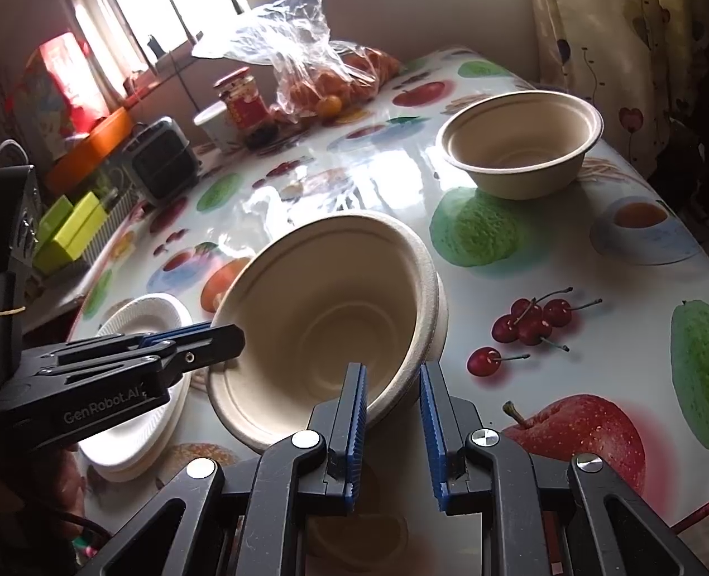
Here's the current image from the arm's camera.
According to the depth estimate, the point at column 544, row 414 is 14.2 cm from the camera.
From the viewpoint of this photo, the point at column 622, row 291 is 15.6 cm away.
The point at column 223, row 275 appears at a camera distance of 32.1 cm.
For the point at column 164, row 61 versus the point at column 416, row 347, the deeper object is the point at column 164, row 61.
